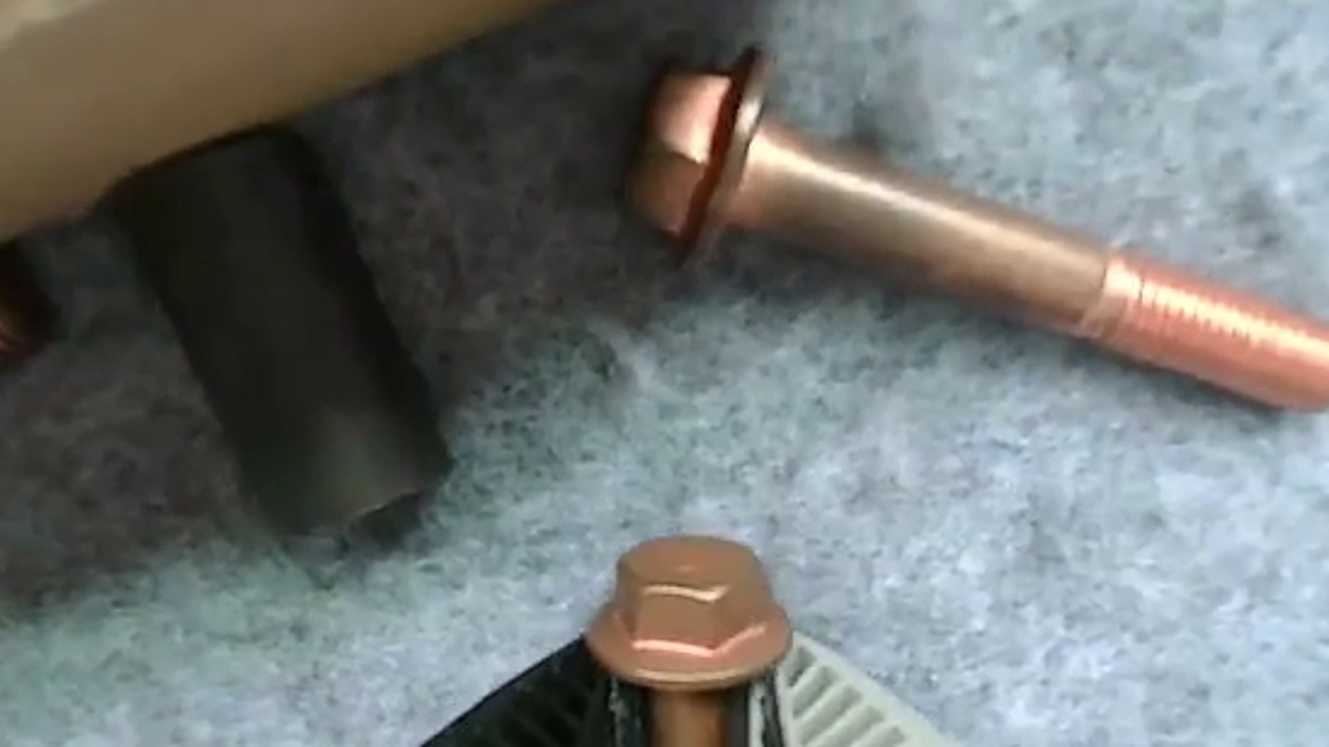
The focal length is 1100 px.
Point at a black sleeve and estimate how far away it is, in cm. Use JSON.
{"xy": [280, 362], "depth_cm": 8.7}
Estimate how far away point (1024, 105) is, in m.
0.099
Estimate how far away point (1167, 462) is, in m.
0.110
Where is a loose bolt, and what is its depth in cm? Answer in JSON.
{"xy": [983, 241], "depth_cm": 9.5}
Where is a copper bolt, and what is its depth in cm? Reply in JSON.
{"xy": [689, 626], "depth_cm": 10.4}
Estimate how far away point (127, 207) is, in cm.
8.5
